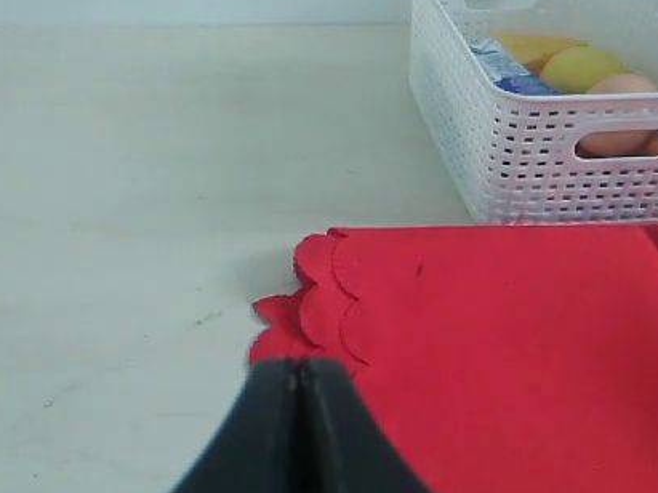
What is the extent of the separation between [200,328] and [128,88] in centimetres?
25.4

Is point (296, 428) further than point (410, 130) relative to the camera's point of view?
No

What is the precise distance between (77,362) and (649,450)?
0.241m

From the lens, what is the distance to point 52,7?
0.628 metres

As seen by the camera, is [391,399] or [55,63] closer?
[391,399]

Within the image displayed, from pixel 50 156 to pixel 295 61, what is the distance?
207mm

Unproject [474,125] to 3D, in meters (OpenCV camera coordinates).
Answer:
(0.078, -0.065, 0.422)

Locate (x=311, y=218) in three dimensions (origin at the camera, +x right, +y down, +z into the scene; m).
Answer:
(-0.010, -0.016, 0.442)

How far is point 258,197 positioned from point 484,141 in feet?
0.434

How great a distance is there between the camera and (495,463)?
31.5cm

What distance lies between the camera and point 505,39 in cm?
55.1

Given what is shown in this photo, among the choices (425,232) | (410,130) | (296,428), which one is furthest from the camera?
(410,130)

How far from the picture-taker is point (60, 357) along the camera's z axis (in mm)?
354

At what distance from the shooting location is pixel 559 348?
363mm

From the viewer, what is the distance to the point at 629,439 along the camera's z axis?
1.072 ft

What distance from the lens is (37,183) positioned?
0.460m

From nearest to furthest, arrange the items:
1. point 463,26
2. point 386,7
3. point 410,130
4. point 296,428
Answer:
point 296,428, point 410,130, point 463,26, point 386,7

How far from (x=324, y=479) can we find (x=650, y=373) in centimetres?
30.4

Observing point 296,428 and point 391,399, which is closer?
point 296,428

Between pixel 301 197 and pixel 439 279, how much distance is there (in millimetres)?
107

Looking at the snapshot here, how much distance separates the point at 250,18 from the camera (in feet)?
2.132

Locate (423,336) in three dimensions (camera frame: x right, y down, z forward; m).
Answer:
(0.043, 0.041, 0.363)

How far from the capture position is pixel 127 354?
35.7cm
